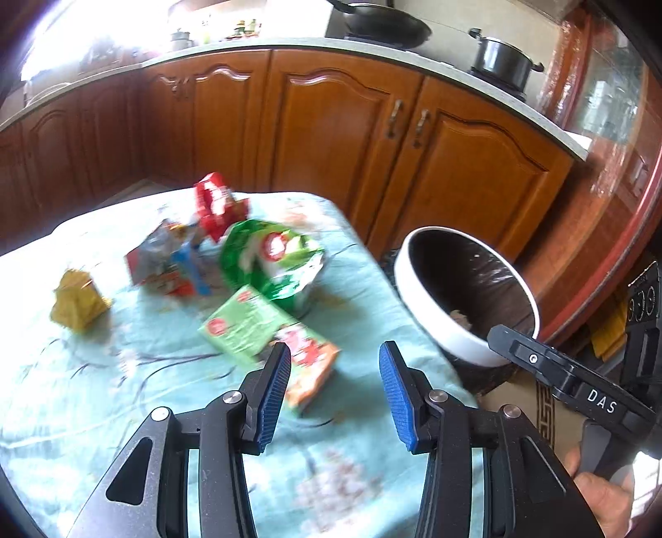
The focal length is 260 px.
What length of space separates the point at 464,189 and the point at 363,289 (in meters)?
0.53

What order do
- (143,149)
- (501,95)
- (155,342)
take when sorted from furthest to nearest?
1. (143,149)
2. (501,95)
3. (155,342)

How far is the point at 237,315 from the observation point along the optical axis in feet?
0.51

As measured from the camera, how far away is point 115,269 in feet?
0.63

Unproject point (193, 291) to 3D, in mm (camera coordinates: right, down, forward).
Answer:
(-121, 7, 195)

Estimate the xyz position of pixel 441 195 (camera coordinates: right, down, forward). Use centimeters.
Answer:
(28.7, -23.8, 62.7)

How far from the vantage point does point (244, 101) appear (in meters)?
0.64

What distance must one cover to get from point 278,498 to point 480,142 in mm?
724

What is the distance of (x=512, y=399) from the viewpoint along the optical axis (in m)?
0.70

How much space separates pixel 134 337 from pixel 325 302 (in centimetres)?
16.7

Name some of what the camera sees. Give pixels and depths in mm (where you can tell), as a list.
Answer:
- crumpled green bag (273, 256): 202 mm
- yellow crumpled scrap (76, 301)
- black pot (502, 58)
- light green packet (242, 324): 152 mm
- counter (303, 43)
- red wrapper (217, 202): 204 mm

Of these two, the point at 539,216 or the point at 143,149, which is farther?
the point at 143,149

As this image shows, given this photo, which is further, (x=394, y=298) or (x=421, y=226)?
(x=421, y=226)

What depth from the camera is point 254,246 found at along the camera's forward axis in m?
0.20

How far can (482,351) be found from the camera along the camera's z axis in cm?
19.2

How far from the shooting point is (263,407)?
0.07 meters

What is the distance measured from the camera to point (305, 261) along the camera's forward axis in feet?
0.65

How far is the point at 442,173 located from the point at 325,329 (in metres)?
0.58
